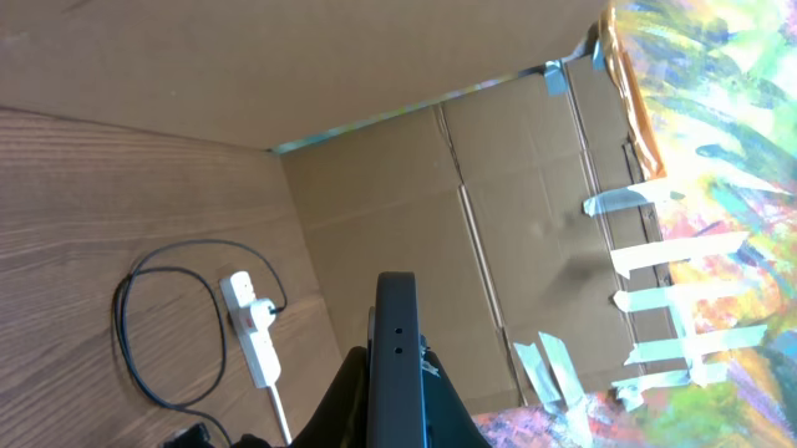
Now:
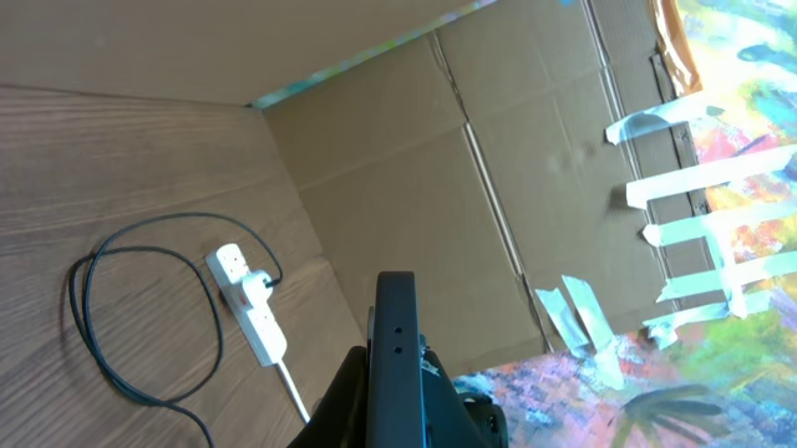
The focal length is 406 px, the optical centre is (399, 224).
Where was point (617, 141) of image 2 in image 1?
[592, 213]
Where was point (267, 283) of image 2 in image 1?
[271, 310]
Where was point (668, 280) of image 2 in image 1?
[635, 345]
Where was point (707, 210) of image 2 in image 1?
[671, 283]
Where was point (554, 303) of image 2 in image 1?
[530, 357]
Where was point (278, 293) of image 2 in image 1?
[277, 321]
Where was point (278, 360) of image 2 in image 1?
[271, 383]
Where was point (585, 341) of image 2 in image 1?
[558, 397]
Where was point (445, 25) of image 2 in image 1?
[449, 100]
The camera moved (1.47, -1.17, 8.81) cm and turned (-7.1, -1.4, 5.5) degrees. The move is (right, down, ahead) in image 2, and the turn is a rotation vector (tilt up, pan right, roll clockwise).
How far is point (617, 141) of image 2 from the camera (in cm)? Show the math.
Same point in image 1: (592, 213)
Lens distortion: small
Corrected for the turn = (592, 213) rotated by (7.1, 1.4, -5.5) degrees = (603, 142)
Shift in x = 603 - 617 = -14 px
Pixels from centre = 603 - 399 = 204 px
Depth = (focal length * move right - pixels from centre * move ahead) / shift = (406 * 1.47 - 204 * 8.81) / (-14) = (596.82 - 1797.24) / (-14) = -1200.42 / (-14) = 85.7 cm
